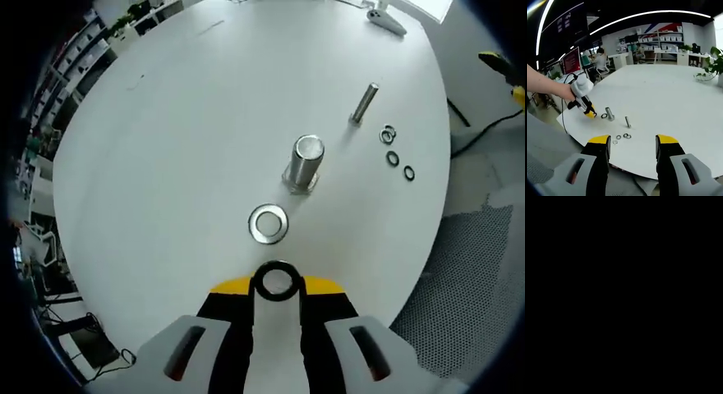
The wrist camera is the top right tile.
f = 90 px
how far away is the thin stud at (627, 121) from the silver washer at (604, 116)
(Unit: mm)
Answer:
Just about 154 mm.
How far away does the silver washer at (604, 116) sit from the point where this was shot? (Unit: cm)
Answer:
Its depth is about 41.9 cm.
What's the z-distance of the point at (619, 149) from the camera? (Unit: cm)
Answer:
25.8 cm.
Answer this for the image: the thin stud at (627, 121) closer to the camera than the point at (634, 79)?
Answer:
yep
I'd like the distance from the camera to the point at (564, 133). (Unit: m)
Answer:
It's 0.340 m away.
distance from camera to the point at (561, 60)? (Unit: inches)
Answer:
I'd say 147.3 in.
